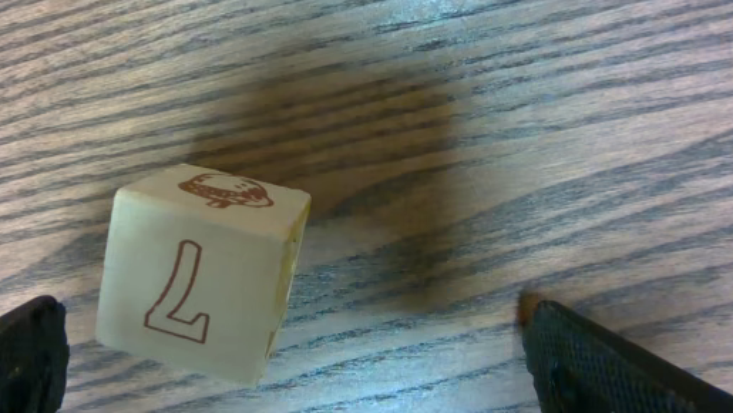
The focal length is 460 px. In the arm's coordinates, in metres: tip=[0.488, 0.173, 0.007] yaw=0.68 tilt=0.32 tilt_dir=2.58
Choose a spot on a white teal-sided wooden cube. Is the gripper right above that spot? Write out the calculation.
White teal-sided wooden cube: at (207, 225)
Spot straight below the gripper: (311, 300)
Error right in the image ~ -0.014 m
Error up in the image ~ 0.026 m
Image right, in the arm's axes = (cos(yaw), sin(yaw)) = (cos(0.68), sin(0.68)) = (0.778, 0.629)
Image up, in the arm's axes = (-sin(yaw), cos(yaw)) = (-0.629, 0.778)
Move = error right * image right + error up * image up = -0.014 * (0.778, 0.629) + 0.026 * (-0.629, 0.778) = (-0.027, 0.011) m
Goal = tip + move = (0.488, 0.173) + (-0.027, 0.011) = (0.461, 0.184) m
Distance to move = sqrt((-0.027)**2 + 0.011**2) = 0.029 m
Lined up (within 0.02 m)? 0.029 >= 0.02, so no
